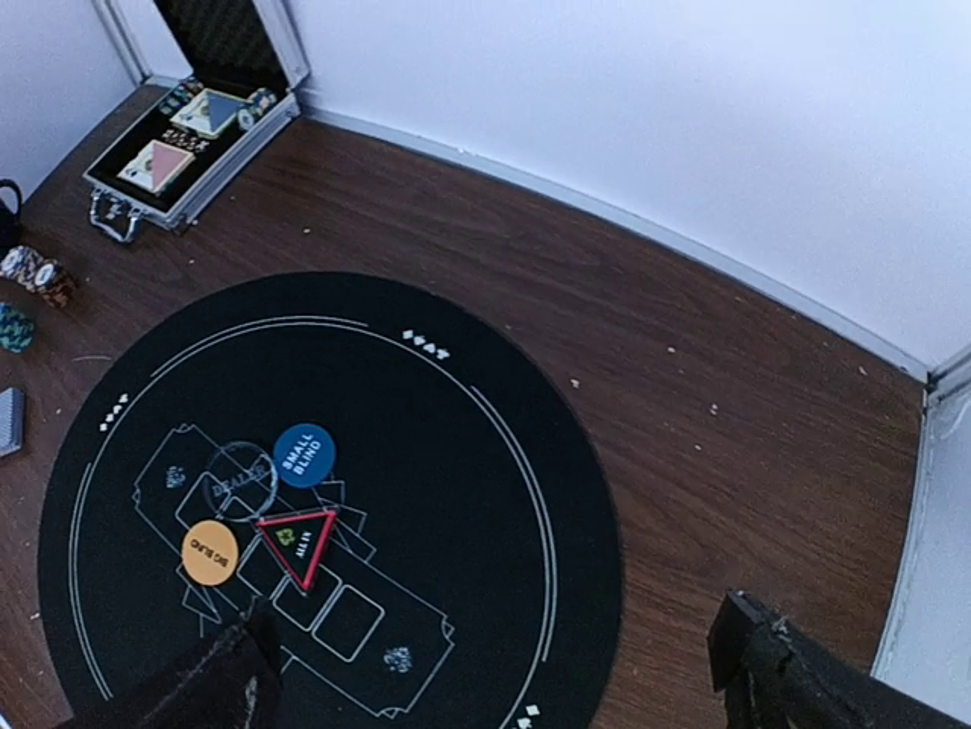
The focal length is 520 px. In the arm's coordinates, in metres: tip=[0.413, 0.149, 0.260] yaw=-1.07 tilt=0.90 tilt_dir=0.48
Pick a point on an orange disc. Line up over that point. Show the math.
Orange disc: pixel (210, 550)
Going straight down, the gripper lands at: (493, 618)
Gap right in the image ≈ -0.207 m
Gap up in the image ≈ 0.035 m
Image right, in the arm's axes = (cos(yaw), sin(yaw)) = (cos(-1.07), sin(-1.07)) = (0.480, -0.877)
Image up, in the arm's axes = (-sin(yaw), cos(yaw)) = (0.877, 0.480)
Move = gap right * image right + gap up * image up = -0.207 * (0.480, -0.877) + 0.035 * (0.877, 0.480) = (-0.069, 0.198) m
Target = tip + move = (0.413, 0.149) + (-0.069, 0.198) = (0.344, 0.347) m
Length of the move = sqrt((-0.069)^2 + 0.198^2) = 0.210 m
Already lined up (within 0.02 m)? 0.210 >= 0.02, so no
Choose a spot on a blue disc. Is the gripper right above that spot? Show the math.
Blue disc: pixel (305, 451)
Going straight down, the gripper lands at: (493, 618)
Gap right in the image ≈ -0.136 m
Gap up in the image ≈ 0.114 m
Image right, in the arm's axes = (cos(yaw), sin(yaw)) = (cos(-1.07), sin(-1.07)) = (0.480, -0.877)
Image up, in the arm's axes = (-sin(yaw), cos(yaw)) = (0.877, 0.480)
Move = gap right * image right + gap up * image up = -0.136 * (0.480, -0.877) + 0.114 * (0.877, 0.480) = (0.035, 0.174) m
Target = tip + move = (0.413, 0.149) + (0.035, 0.174) = (0.448, 0.323) m
Length of the move = sqrt(0.035^2 + 0.174^2) = 0.177 m
Lined up (within 0.02 m)? 0.177 >= 0.02, so no
